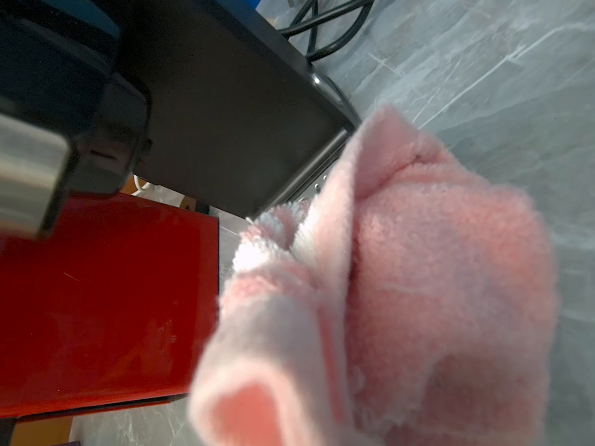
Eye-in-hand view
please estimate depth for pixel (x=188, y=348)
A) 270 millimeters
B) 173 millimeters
A) 270 millimeters
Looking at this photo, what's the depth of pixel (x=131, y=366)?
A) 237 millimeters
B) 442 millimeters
A) 237 millimeters
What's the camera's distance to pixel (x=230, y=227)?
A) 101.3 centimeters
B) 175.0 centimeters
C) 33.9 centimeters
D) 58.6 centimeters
C) 33.9 centimeters
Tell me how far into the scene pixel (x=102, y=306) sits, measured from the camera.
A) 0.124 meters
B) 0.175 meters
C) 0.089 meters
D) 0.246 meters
D) 0.246 meters
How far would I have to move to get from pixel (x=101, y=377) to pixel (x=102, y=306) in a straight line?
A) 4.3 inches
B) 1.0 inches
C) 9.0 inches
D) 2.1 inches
D) 2.1 inches
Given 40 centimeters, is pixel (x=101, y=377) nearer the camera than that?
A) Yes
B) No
A) Yes
